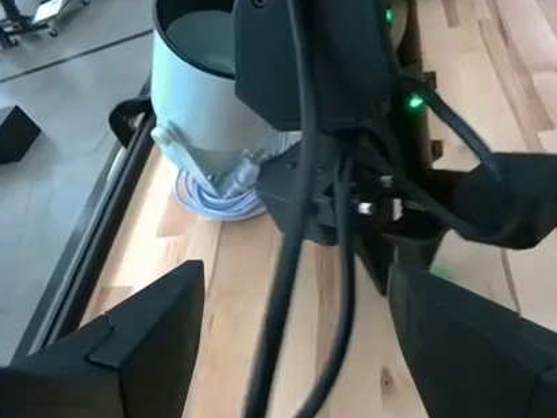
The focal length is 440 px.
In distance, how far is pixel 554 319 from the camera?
0.905 feet

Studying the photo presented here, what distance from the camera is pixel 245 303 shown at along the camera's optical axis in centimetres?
35.9

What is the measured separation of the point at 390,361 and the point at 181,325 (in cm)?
24.0

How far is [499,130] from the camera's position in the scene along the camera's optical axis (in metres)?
0.377

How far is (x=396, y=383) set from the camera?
0.283 m

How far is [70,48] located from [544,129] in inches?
147.96

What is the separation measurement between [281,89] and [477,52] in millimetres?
346

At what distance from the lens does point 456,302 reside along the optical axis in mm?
83

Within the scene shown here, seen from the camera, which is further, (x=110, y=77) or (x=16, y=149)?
(x=110, y=77)

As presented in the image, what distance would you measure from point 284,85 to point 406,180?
0.259 feet

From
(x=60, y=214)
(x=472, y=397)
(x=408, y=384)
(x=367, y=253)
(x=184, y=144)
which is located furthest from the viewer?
(x=60, y=214)

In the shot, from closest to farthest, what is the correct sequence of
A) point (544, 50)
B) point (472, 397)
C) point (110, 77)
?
point (472, 397), point (544, 50), point (110, 77)

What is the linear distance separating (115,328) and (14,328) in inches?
78.45

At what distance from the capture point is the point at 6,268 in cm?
196.3

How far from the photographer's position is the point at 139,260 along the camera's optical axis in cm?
42.8

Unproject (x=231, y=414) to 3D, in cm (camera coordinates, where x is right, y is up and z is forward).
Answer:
(-3.3, -14.3, 30.6)

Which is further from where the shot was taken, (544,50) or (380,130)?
(544,50)

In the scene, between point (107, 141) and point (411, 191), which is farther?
point (107, 141)

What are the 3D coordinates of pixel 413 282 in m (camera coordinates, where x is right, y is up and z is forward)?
(0.028, -0.015, 0.094)

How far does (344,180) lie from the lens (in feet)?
0.705

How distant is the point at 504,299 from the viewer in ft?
0.961

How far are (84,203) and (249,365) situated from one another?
1.981 metres

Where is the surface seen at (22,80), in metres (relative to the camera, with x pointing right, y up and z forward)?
(-2.014, 1.010, 3.304)
